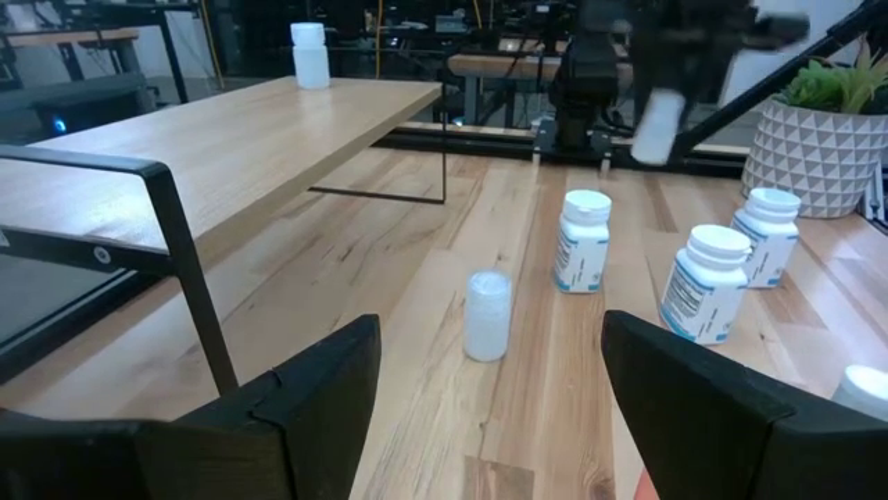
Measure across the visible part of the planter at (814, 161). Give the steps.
Physical size: about 12.5 cm
Edge pixels: (807, 216), (821, 112)
Size in pixels = sqrt((821 - 807)^2 + (216 - 112)^2) = 105 px
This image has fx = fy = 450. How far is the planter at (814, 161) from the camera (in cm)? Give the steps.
Distance from the camera = focal length * physical size / size in pixels = 450 * 12.5 / 105 = 53.6 cm
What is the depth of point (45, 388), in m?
0.306
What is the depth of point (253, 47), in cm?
421.0
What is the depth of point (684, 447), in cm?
7.5
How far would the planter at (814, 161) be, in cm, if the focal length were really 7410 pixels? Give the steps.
Distance from the camera = focal length * physical size / size in pixels = 7410 * 12.5 / 105 = 882.1 cm
